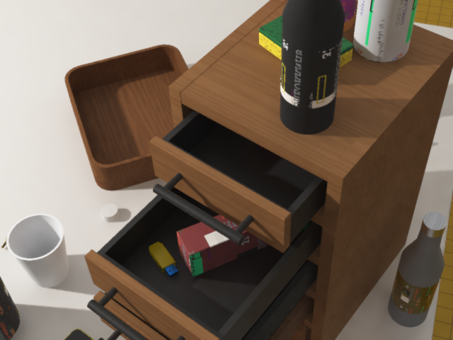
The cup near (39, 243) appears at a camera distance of 116.3 cm.
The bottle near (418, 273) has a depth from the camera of 97.8 cm.
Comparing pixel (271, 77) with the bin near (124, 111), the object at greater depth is the bin near (124, 111).
